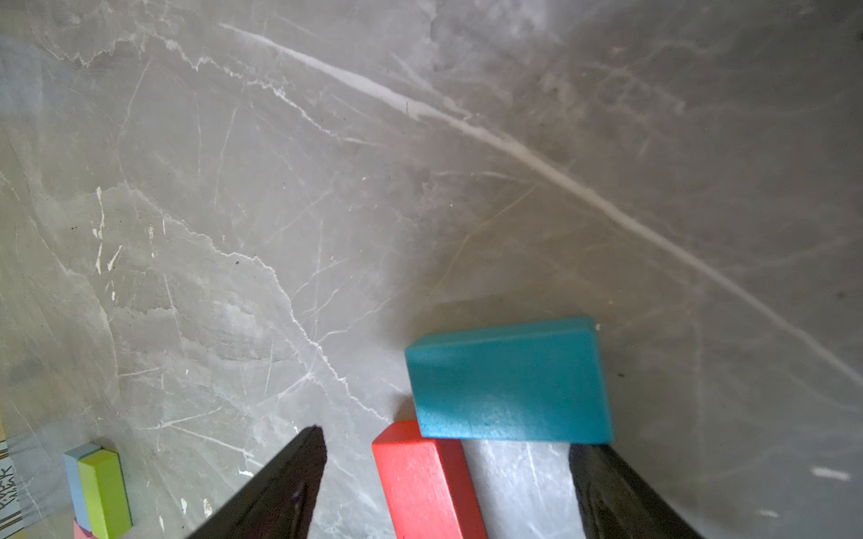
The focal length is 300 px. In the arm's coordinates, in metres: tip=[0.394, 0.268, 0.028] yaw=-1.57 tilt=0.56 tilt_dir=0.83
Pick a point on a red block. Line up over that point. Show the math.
Red block: pixel (424, 472)
Spot straight below the gripper: (449, 434)
Gap right in the picture ≈ -0.009 m
Gap up in the picture ≈ -0.016 m
Picture right, in the arm's axes = (cos(yaw), sin(yaw)) = (cos(-1.57), sin(-1.57)) = (0.001, -1.000)
Picture up, in the arm's axes = (-sin(yaw), cos(yaw)) = (1.000, 0.001)
Move = gap right * picture right + gap up * picture up = -0.009 * (0.001, -1.000) + (-0.016) * (1.000, 0.001) = (-0.016, 0.009) m
Target = tip + move = (0.394, 0.268) + (-0.016, 0.009) = (0.378, 0.277) m
Length of the move = sqrt((-0.016)^2 + 0.009^2) = 0.018 m
Lined up before moving (within 0.02 m)? 0.018 < 0.02, so yes
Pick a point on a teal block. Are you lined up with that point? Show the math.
Teal block: pixel (513, 382)
Spot straight below the gripper: (449, 434)
Gap right in the picture ≈ 0.021 m
Gap up in the picture ≈ 0.021 m
Picture right, in the arm's axes = (cos(yaw), sin(yaw)) = (cos(-1.57), sin(-1.57)) = (0.001, -1.000)
Picture up, in the arm's axes = (-sin(yaw), cos(yaw)) = (1.000, 0.001)
Move = gap right * picture right + gap up * picture up = 0.021 * (0.001, -1.000) + 0.021 * (1.000, 0.001) = (0.021, -0.021) m
Target = tip + move = (0.394, 0.268) + (0.021, -0.021) = (0.415, 0.247) m
Length of the move = sqrt(0.021^2 + (-0.021)^2) = 0.030 m
Lined up (within 0.02 m)? 0.030 >= 0.02, so no
